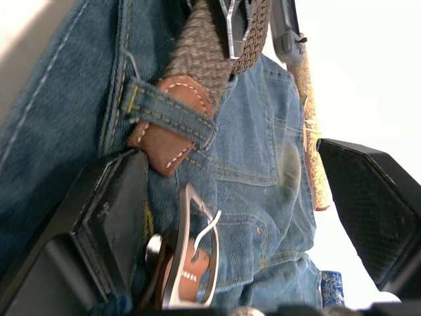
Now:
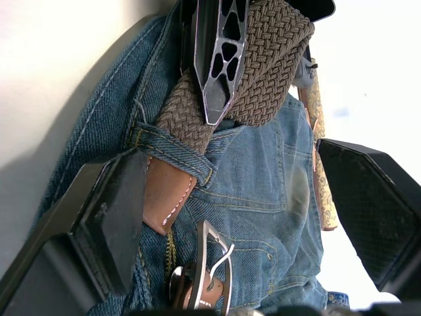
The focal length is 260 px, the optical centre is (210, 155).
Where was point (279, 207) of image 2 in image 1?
[271, 181]
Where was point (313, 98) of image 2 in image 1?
[303, 75]
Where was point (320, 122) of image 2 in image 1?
[310, 100]
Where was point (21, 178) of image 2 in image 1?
out of view
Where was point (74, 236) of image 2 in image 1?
on the gripper
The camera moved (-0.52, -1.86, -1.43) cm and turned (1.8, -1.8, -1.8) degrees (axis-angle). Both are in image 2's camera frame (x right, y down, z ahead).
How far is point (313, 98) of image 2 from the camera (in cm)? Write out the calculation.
Same point in image 1: (303, 75)
Lens distortion: small
Without the rotation = (303, 75) rotated by (-1.8, 1.8, 1.8) degrees = (314, 86)
Disparity in y = 86 - 98 = -12 px
Pixels from centre = 86 - 155 = -69 px
Depth = (focal length * move down - pixels from centre * move ahead) / disparity = (260 * (-1.86) - (-69) * (-1.43)) / (-12) = (-483.6 - 98.67) / (-12) = -582.27 / (-12) = 48.5 cm
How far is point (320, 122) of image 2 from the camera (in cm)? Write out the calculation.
Same point in image 1: (310, 100)
Lens distortion: small
Without the rotation = (310, 100) rotated by (-1.8, 1.8, 1.8) degrees = (320, 111)
Disparity in y = 111 - 122 = -11 px
Pixels from centre = 111 - 155 = -44 px
Depth = (focal length * move down - pixels from centre * move ahead) / disparity = (260 * (-1.86) - (-44) * (-1.43)) / (-11) = (-483.6 - 62.92) / (-11) = -546.52 / (-11) = 49.7 cm
